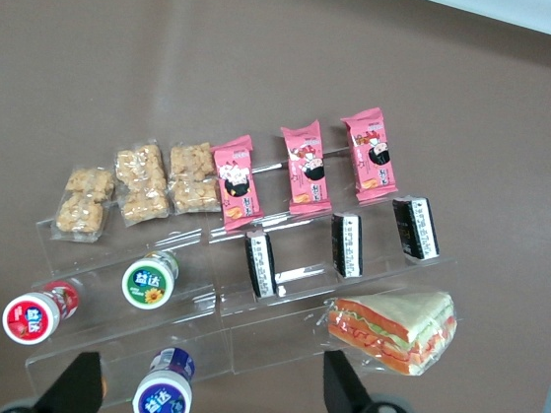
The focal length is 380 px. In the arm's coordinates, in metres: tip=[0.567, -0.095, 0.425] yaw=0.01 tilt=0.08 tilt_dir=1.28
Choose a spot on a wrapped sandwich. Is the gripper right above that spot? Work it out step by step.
Wrapped sandwich: at (394, 331)
Going straight down, the gripper lands at: (228, 245)
Gap right in the picture ≈ 0.166 m
Gap up in the picture ≈ -0.069 m
Picture right, in the arm's axes = (cos(yaw), sin(yaw)) = (cos(0.01), sin(0.01)) = (1.000, 0.010)
Picture up, in the arm's axes = (-sin(yaw), cos(yaw)) = (-0.010, 1.000)
Move = gap right × picture right + gap up × picture up = 0.166 × (1.000, 0.010) + (-0.069) × (-0.010, 1.000) = (0.167, -0.067) m
Goal = tip + move = (0.567, -0.095) + (0.167, -0.067) = (0.734, -0.162) m
Length of the move = √(0.167² + (-0.067)²) = 0.180 m
Lined up (within 0.02 m)? 0.180 ≥ 0.02, so no
